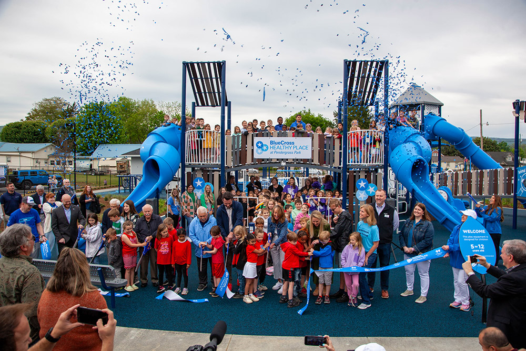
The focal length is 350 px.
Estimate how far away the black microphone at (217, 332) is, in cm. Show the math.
Edges: (225, 322), (216, 343)
Real span across the view ≈ 13.9 cm
Span in the image = √((225 - 216)² + (343 - 322)²) = 23 px
Distance = focal length · real span / span in the image = 350 · 13.9 / 23 = 211.5 cm
